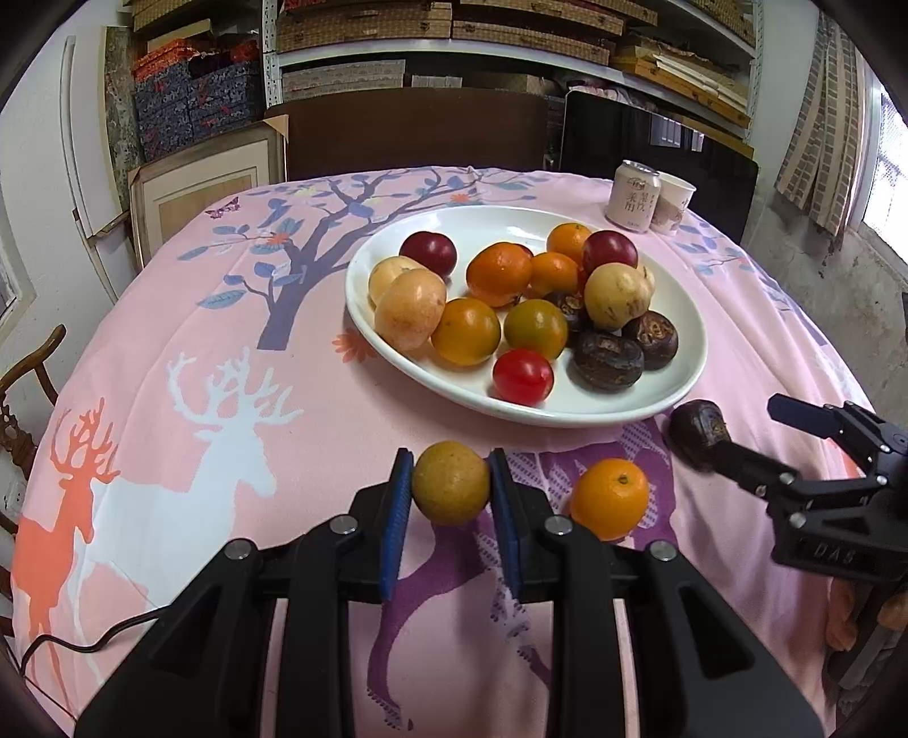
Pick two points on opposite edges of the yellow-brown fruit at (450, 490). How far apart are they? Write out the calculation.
Actual span ≈ 2.9 cm
Opposite edges: (450, 440), (450, 527)
Span in pixels = 527 − 440 = 87 px
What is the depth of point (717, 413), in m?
0.16
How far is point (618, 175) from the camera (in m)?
0.37
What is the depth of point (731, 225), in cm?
102.7
